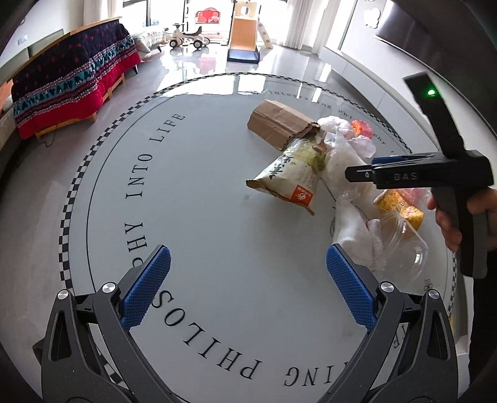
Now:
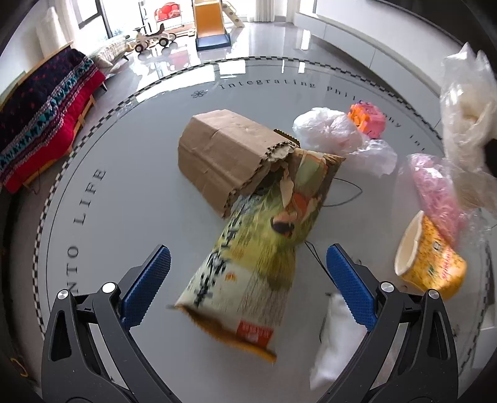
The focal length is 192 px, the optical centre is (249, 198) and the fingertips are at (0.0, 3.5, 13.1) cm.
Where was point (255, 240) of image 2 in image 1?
[305, 151]
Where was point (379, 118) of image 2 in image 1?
[369, 130]
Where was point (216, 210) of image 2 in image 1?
[276, 147]
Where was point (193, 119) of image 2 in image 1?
[265, 101]
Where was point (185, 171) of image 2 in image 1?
[253, 129]
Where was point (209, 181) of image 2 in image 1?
[276, 131]
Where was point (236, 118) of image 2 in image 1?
[288, 108]
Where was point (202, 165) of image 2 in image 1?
[271, 124]
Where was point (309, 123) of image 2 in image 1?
[327, 122]
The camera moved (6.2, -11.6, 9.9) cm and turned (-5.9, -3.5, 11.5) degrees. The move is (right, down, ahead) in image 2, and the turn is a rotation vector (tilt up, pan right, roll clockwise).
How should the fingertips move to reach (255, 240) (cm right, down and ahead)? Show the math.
Match in image 1: (305, 151)
Lens distortion: small
Without the rotation = (305, 151) rotated by (5.9, 3.5, -11.5) degrees = (307, 116)
Parallax in y = 116 − 240 = -124 px
Pixels from centre = 116 − 198 = -82 px
Depth = (focal length × move down − pixels from centre × move ahead) ÷ parallax = (192 × (-11.6) − (-82) × 9.9) ÷ (-124) = (-2227.2 − (-811.8)) ÷ (-124) = -1415.4 ÷ (-124) = 11.4 cm
Right of the camera = (x − centre x) × depth ÷ focal length = (255 − 249) × 11.4 ÷ 192 = 0.4 cm
Down from the camera = (y − centre y) × depth ÷ focal length = (240 − 198) × 11.4 ÷ 192 = 2.5 cm
Offset = (right, down, depth) − fingertips = (0.4, 2.5, 11.4) − (0.0, 3.5, 13.1) = (0.4, -1.0, -1.7) cm
Would closing now pinch that exact spot? maybe
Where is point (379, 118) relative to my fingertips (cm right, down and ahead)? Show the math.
Match in image 1: (369, 130)
Lens distortion: too large to triangulate
Depth ≈ 19.1 cm
Right of the camera ≈ 17.0 cm
Down from the camera ≈ -10.5 cm
Offset = (right, down, depth) − fingertips = (17.0, -10.5, 19.1) − (0.0, 3.5, 13.1) = (17.0, -14.0, 6.0) cm
Would closing now pinch that exact spot? no
